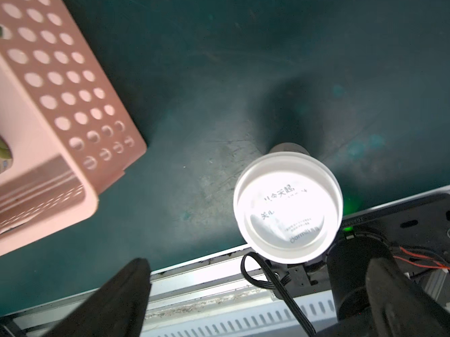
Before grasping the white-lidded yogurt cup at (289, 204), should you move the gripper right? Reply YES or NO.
YES
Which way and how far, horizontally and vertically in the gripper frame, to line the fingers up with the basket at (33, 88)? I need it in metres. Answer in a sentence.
Aligning the claw with the basket at (33, 88) in gripper coordinates takes 0.134m left and 0.055m up.
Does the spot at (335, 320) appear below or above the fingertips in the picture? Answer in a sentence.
In the picture, the spot at (335, 320) is below the fingertips.
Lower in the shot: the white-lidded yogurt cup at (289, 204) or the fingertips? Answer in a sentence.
The fingertips are lower in the shot.
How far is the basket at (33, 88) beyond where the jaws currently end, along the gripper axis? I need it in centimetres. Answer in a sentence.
The axial distance from the jaws to the basket at (33, 88) is 7.2cm.
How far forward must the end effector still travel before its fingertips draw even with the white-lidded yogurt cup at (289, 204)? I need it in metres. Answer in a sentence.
Depth-wise, along the approach, the white-lidded yogurt cup at (289, 204) lies in front of the fingers by 0.046m.
